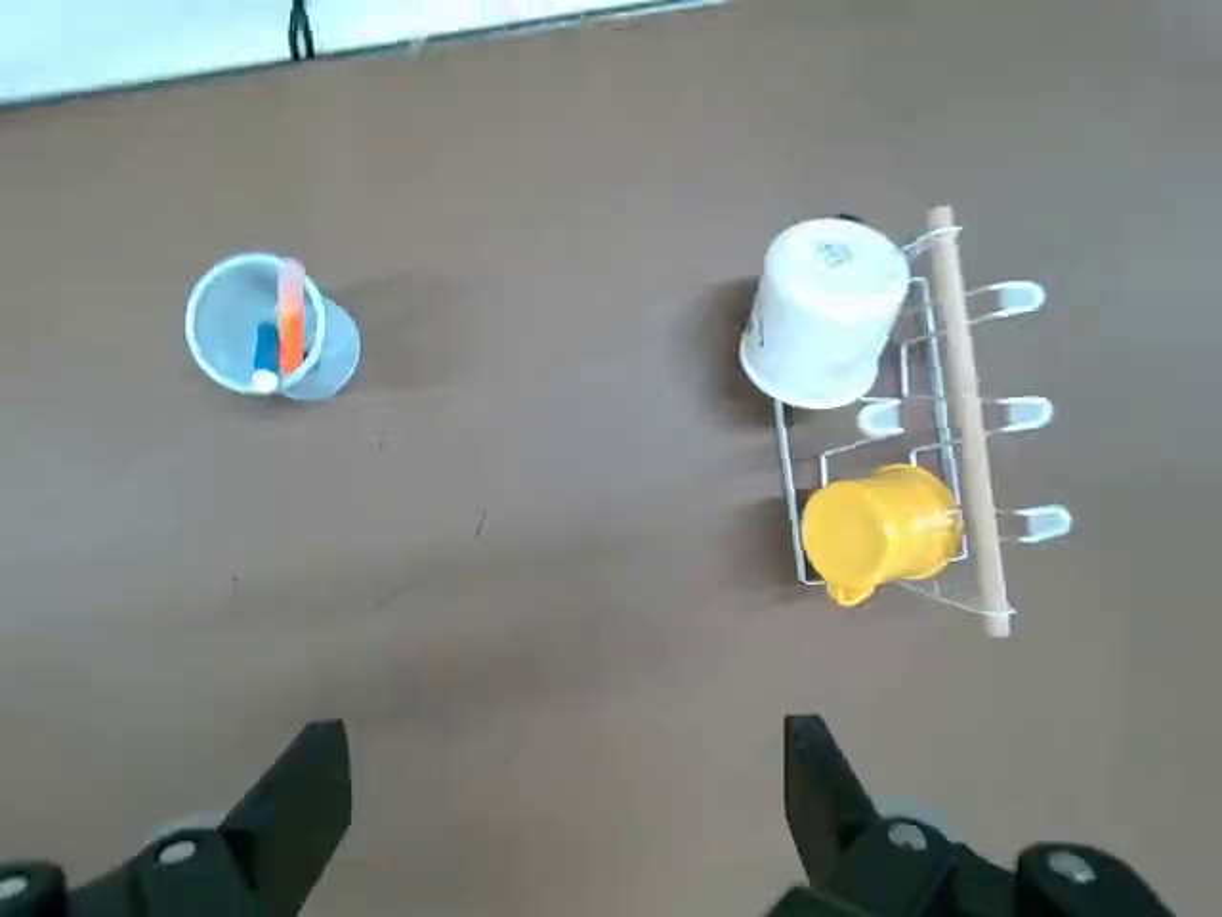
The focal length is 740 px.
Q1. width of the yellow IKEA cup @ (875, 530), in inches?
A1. In reality, the yellow IKEA cup @ (875, 530) is 2.5in wide.

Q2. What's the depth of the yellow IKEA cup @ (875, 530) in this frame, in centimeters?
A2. The yellow IKEA cup @ (875, 530) has a depth from the camera of 43.1cm.

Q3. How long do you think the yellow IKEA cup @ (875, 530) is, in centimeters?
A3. A ruler laid along the yellow IKEA cup @ (875, 530) would read about 9.6cm.

